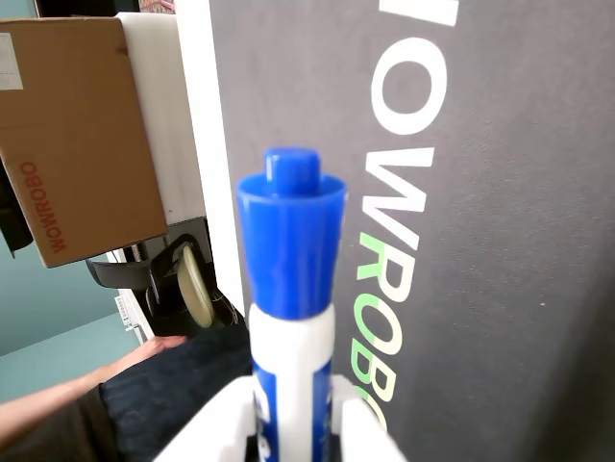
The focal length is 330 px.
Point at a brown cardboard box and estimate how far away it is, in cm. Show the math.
Pixel: (75, 151)
Endpoints: (45, 19), (97, 253)
Apparent size = sqrt((97 - 45)**2 + (253 - 19)**2) = 240 px
Physical size ~ 42.1 cm
Depth = focal length * physical size / apparent size = 330 * 42.1 / 240 = 57.9 cm
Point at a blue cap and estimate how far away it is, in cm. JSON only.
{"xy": [289, 293], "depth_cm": 7.5}
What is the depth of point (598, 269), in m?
0.110
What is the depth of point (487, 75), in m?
0.121
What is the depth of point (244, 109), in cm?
26.9
